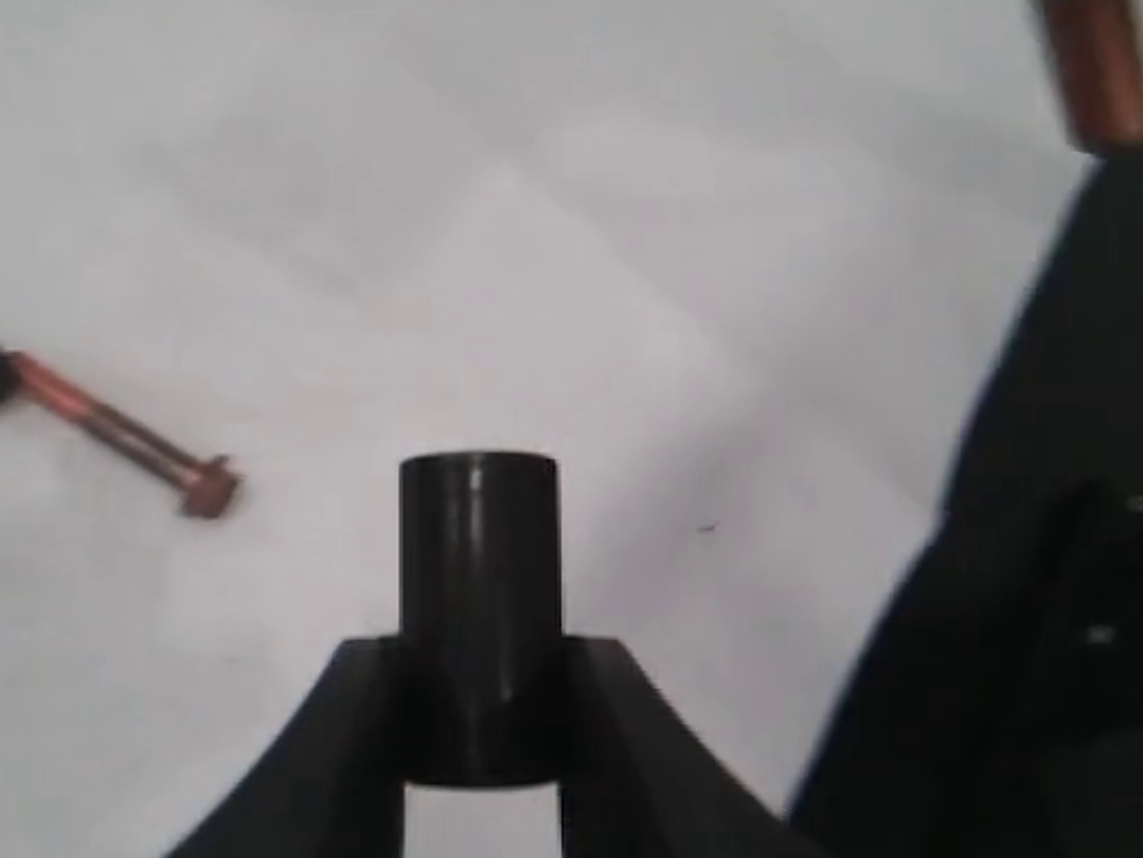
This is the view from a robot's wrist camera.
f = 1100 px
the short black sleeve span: 0.03 m.
